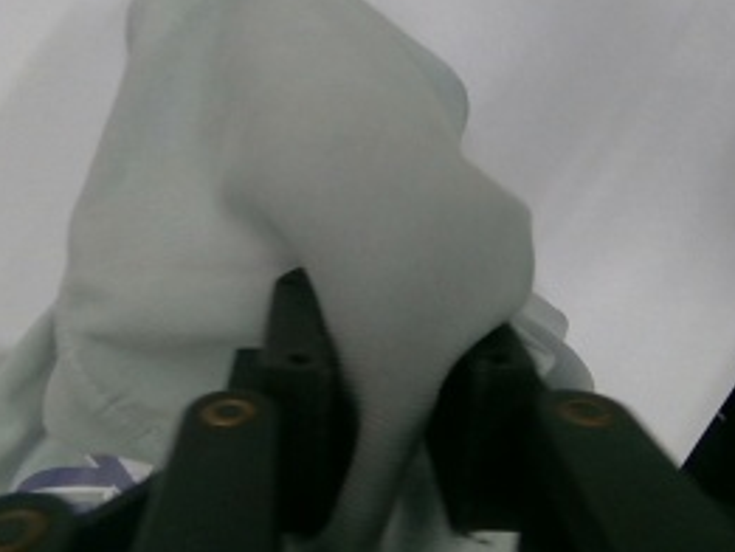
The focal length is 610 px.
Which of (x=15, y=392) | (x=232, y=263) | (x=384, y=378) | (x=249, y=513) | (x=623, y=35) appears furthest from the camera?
(x=623, y=35)

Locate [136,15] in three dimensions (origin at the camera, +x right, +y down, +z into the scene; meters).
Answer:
(-0.081, -0.091, 0.207)

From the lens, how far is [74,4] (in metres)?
0.207

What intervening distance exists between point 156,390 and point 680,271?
0.216 meters

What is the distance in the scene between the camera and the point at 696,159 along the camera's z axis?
0.263 metres

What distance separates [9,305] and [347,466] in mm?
170

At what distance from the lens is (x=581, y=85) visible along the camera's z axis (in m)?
0.251

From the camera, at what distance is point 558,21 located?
249mm

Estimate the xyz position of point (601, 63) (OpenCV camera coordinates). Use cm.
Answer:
(9.2, -8.5, 25.3)

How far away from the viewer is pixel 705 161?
0.865 ft

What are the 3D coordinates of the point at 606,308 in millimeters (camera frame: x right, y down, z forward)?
(95, 13, 254)

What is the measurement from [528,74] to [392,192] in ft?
0.573

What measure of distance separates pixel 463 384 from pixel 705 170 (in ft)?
0.745

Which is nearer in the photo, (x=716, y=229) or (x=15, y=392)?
(x=15, y=392)

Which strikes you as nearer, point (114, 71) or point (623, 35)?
point (114, 71)

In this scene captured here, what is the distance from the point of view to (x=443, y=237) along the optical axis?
0.308 ft

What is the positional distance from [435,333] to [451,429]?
13mm

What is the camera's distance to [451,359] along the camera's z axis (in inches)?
3.45

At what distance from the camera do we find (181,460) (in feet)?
0.205

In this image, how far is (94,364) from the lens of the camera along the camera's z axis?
0.141 metres

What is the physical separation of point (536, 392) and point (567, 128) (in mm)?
193

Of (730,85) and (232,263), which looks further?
(730,85)

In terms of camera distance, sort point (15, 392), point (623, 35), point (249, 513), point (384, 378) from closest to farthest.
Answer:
point (249, 513) → point (384, 378) → point (15, 392) → point (623, 35)
